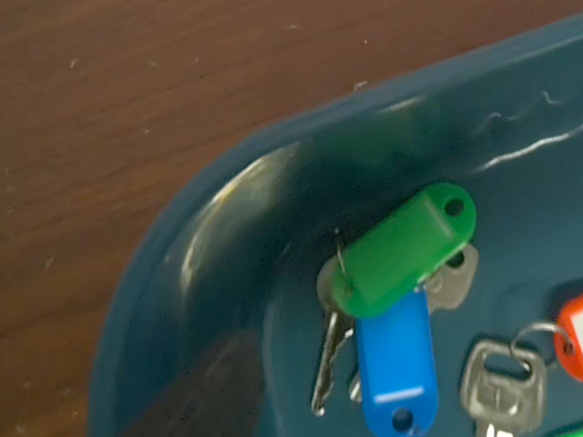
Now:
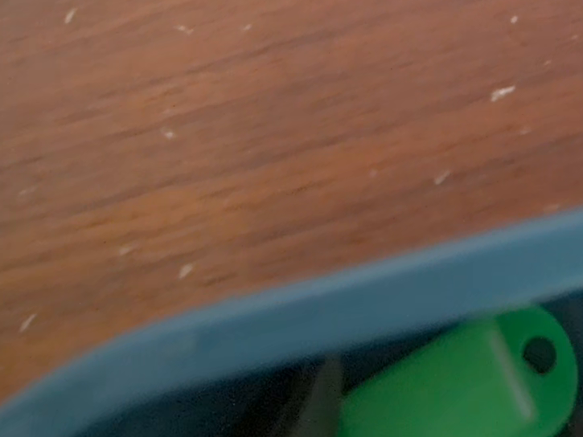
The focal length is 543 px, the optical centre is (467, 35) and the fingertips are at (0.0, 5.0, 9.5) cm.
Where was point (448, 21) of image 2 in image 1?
[325, 46]
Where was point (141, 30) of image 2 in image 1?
[124, 67]
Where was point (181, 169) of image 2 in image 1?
[155, 152]
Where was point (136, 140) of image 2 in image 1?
[123, 137]
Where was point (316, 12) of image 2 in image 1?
[241, 47]
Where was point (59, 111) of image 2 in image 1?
[68, 124]
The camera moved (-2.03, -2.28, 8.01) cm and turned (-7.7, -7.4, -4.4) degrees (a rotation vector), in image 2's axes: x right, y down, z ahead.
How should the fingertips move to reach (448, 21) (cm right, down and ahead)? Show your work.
In image 1: (325, 46)
Lens distortion: small
With the camera's turn undone = (325, 46) rotated by (7.7, 7.4, 4.4) degrees = (399, -35)
Parallax in y = -35 - 21 = -56 px
Pixels from centre = -35 - 35 = -70 px
Depth = (focal length * move down - pixels from centre * move ahead) / parallax = (543 * (-2.28) - (-70) * 8.01) / (-56) = (-1238.04 - (-560.7)) / (-56) = -677.34 / (-56) = 12.1 cm
Right of the camera = (x - centre x) * depth / focal length = (448 - 467) * 12.1 / 543 = -0.4 cm
Down from the camera = (y - centre y) * depth / focal length = (21 - 35) * 12.1 / 543 = -0.3 cm
Offset = (right, down, depth) - fingertips = (-0.4, -0.3, 12.1) - (0.0, 5.0, 9.5) = (-0.4, -5.3, 2.6) cm
If I closed now, would that point be between the fingertips? no
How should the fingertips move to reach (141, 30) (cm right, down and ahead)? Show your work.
In image 1: (124, 67)
Lens distortion: small
With the camera's turn undone = (124, 67) rotated by (7.7, 7.4, 4.4) degrees = (215, -28)
Parallax in x = 215 - 141 = 74 px
Pixels from centre = 215 - 467 = -252 px
Depth = (focal length * move right - pixels from centre * move ahead) / parallax = (543 * (-2.03) - (-252) * 8.01) / 74 = (-1102.29 - (-2018.52)) / 74 = 916.23 / 74 = 12.4 cm
Right of the camera = (x - centre x) * depth / focal length = (141 - 467) * 12.4 / 543 = -7.4 cm
Down from the camera = (y - centre y) * depth / focal length = (30 - 35) * 12.4 / 543 = -0.1 cm
Offset = (right, down, depth) - fingertips = (-7.4, -0.1, 12.4) - (0.0, 5.0, 9.5) = (-7.4, -5.1, 2.9) cm
If I closed now, would that point be between the fingertips? no
